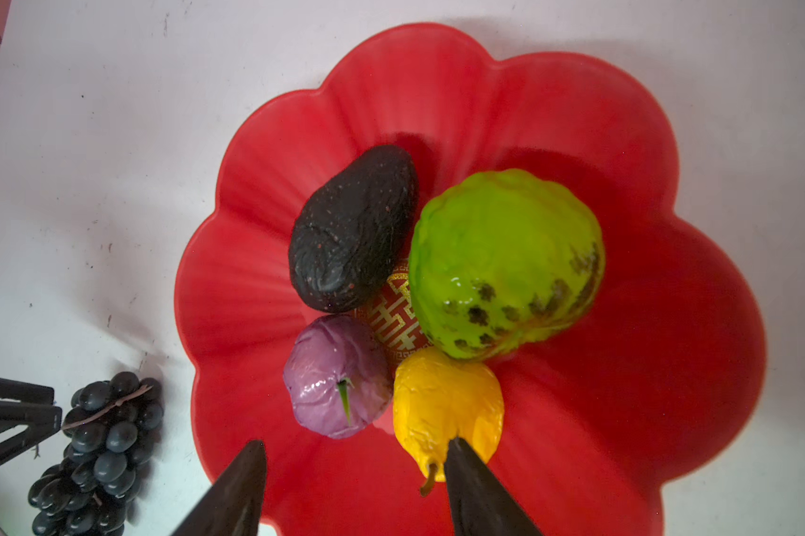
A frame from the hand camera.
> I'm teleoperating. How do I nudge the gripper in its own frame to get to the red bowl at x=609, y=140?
Right by 10cm / up by 8cm / forward by 7cm
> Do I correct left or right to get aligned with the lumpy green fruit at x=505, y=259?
Right
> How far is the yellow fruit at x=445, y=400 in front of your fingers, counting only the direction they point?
4cm
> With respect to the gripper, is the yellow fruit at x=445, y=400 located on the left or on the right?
Right
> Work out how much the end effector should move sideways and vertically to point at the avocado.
Left by 0cm / up by 4cm
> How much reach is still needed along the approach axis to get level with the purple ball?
5cm
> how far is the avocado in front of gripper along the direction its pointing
8cm
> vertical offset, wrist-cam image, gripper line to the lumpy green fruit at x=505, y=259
Up by 4cm
